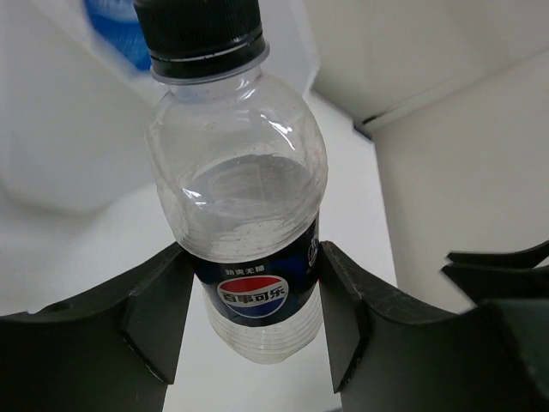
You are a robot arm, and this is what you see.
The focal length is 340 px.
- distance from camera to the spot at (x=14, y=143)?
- 13.5 inches
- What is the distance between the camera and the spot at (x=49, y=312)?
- 2.8 inches
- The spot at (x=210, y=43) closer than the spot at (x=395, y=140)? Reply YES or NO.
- YES
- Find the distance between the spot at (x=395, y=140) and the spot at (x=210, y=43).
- 41.1 inches
